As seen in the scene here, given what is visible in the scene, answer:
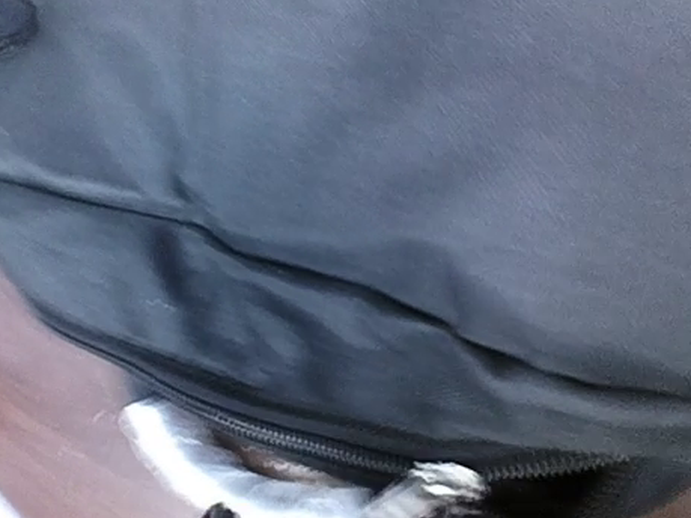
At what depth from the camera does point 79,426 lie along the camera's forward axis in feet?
0.721

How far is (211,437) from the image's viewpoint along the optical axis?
178mm

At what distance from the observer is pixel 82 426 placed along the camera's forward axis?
219mm

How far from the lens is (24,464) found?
0.230 meters

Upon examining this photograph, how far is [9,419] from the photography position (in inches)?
9.71

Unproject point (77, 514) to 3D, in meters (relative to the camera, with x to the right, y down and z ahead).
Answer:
(-0.130, 0.125, 0.204)

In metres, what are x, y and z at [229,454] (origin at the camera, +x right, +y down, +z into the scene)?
(-0.042, 0.072, 0.176)

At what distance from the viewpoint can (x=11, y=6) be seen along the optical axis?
0.147 metres

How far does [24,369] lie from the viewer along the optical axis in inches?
9.91

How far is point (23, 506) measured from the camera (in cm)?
22.2

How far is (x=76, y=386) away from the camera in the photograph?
0.749 ft
